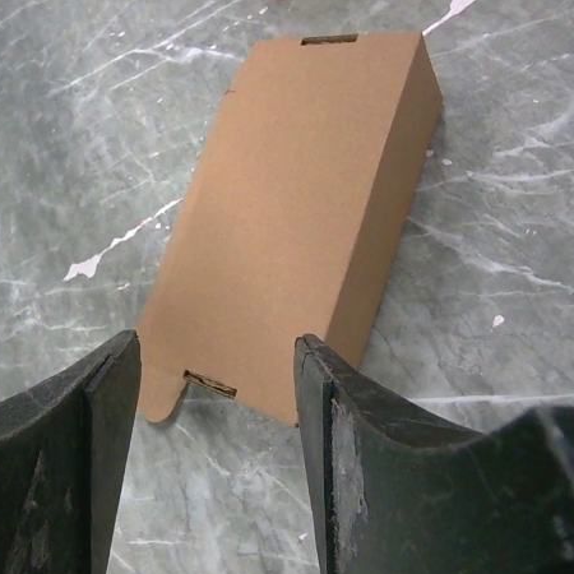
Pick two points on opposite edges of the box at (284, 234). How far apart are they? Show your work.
True size: about 17.8 cm
Opposite edges: (232, 397), (348, 36)
Apparent size = sqrt((348 - 232)^2 + (397 - 36)^2) = 379 px
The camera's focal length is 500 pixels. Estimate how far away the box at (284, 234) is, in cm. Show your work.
Depth = focal length * true size / apparent size = 500 * 17.8 / 379 = 23.5 cm
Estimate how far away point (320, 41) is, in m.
0.247
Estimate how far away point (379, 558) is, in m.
0.075
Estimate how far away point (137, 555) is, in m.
0.279
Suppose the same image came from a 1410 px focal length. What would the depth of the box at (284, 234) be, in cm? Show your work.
Depth = focal length * true size / apparent size = 1410 * 17.8 / 379 = 66.2 cm
